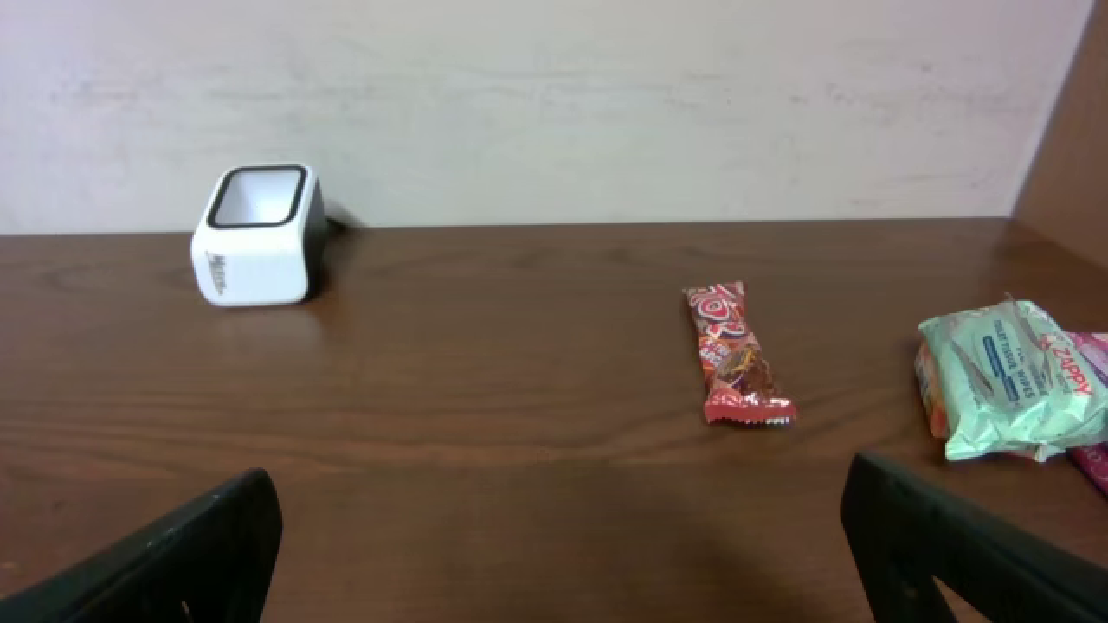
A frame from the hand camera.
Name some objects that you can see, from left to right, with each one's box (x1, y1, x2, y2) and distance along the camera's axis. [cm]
white plastic cube device: [190, 164, 327, 306]; 44.1 cm
red snack wrapper: [684, 282, 796, 426]; 34.5 cm
light green snack packet: [919, 301, 1108, 462]; 30.5 cm
red snack wrapper: [1068, 443, 1108, 495]; 30.7 cm

